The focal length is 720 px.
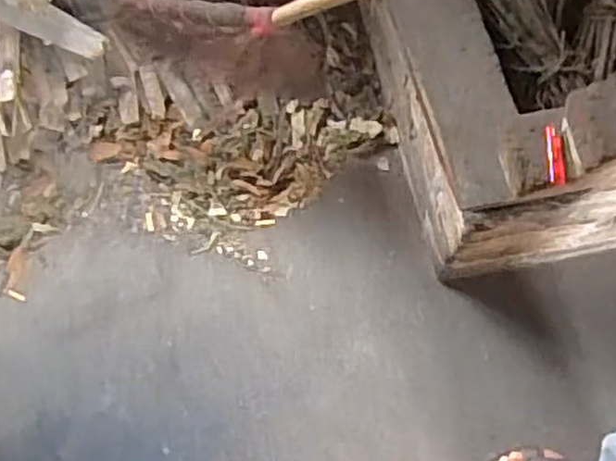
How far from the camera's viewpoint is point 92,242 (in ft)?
4.543

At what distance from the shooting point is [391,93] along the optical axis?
138.7 centimetres

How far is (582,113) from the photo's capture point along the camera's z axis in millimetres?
940

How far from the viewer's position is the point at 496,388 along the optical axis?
1.313 metres

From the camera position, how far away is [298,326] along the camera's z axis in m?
1.331

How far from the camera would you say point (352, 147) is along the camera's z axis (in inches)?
55.46

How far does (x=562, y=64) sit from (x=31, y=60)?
986 millimetres

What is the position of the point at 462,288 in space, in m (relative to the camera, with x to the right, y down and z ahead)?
(0.287, 0.107, 1.336)

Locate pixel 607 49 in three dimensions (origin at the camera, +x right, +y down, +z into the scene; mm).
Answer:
(522, -316, 1263)

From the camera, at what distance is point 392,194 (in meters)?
1.392

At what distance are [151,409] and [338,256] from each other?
44.0 cm

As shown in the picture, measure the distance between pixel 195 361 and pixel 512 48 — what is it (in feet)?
2.598

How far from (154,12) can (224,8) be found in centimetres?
12.1

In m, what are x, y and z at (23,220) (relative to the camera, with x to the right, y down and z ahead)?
(-0.549, -0.019, 1.382)

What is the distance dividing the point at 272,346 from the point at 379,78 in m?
0.578

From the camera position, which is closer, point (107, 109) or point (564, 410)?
point (564, 410)

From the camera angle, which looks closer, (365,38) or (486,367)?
(486,367)

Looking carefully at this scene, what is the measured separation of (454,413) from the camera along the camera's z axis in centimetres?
129.9

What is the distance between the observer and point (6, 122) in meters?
1.379

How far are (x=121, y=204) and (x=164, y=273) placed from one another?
0.539ft
